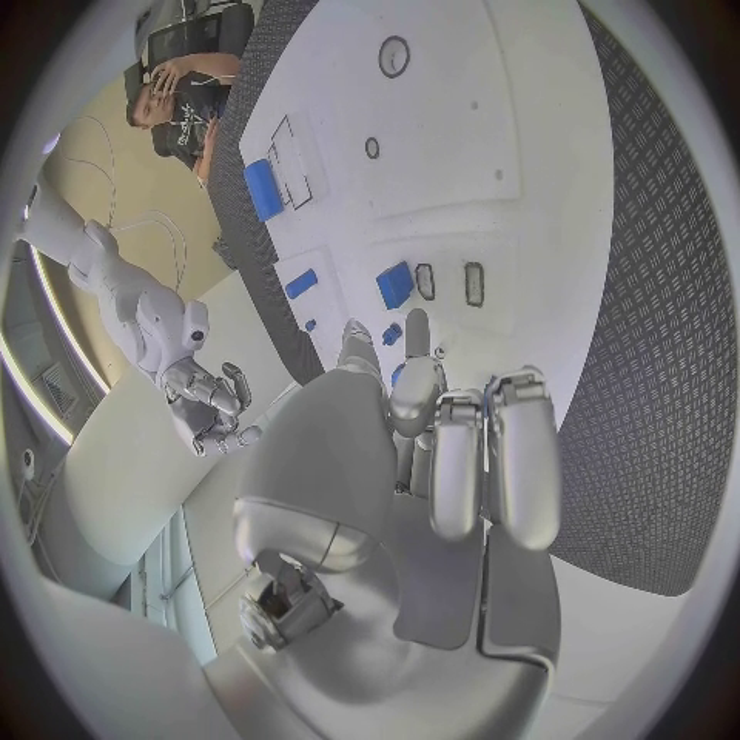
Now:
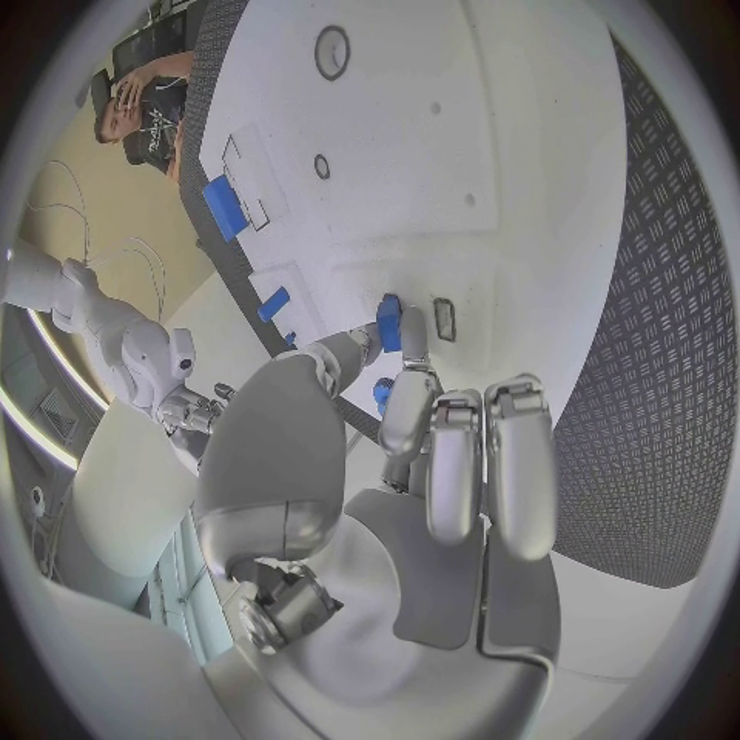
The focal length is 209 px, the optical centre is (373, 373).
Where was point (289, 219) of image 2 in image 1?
[328, 201]
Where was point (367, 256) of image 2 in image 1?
[404, 230]
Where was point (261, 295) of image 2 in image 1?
[284, 278]
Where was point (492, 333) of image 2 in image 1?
[515, 297]
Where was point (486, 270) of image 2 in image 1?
[510, 236]
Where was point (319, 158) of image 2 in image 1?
[371, 140]
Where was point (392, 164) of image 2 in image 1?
[436, 146]
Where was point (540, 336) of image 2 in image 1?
[557, 296]
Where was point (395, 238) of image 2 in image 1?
[432, 211]
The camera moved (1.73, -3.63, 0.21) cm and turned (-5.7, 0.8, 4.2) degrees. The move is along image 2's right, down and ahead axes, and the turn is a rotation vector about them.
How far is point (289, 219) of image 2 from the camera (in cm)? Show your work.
In image 1: (328, 201)
Lens distortion: too large to triangulate
Estimated depth ≈ 15.0 cm
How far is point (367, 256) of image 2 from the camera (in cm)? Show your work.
In image 1: (404, 230)
Lens distortion: too large to triangulate
Estimated depth ≈ 12.3 cm
